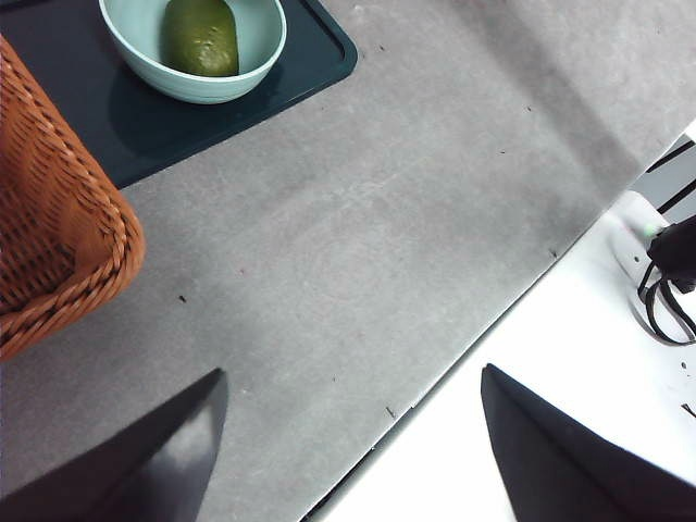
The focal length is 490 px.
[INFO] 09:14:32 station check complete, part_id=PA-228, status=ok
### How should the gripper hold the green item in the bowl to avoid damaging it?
Gently, without squeezing hard

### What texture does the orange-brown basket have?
A woven, wicker-like texture

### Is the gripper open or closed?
The gripper is open.

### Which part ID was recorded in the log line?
PA-228

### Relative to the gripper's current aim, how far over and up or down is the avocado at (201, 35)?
left by 4 inches, then up by 4 inches

